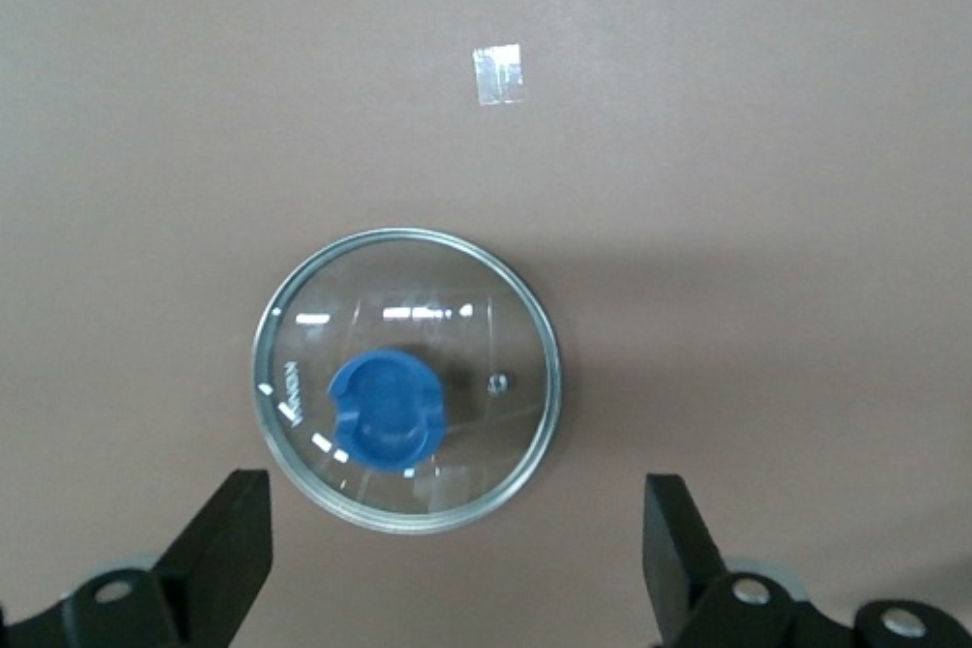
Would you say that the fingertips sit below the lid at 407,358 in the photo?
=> Yes.
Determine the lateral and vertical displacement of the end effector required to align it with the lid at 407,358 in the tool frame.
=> Left by 38mm; down by 27mm.
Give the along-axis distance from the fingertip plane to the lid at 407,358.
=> 203mm.
